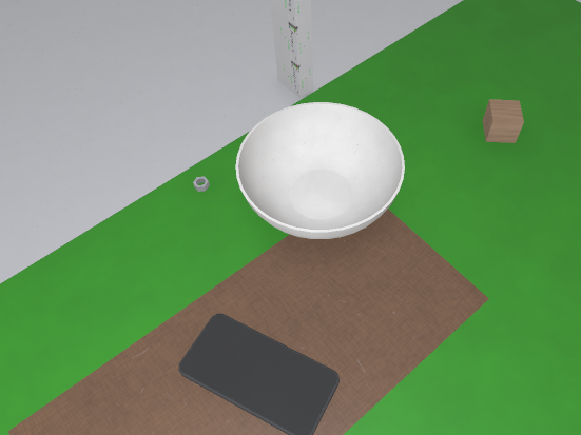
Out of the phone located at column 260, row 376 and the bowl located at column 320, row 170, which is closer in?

The phone

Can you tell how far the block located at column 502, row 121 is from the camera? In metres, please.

0.656 meters

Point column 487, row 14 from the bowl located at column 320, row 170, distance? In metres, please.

0.424 meters

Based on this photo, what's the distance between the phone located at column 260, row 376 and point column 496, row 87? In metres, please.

0.515 meters

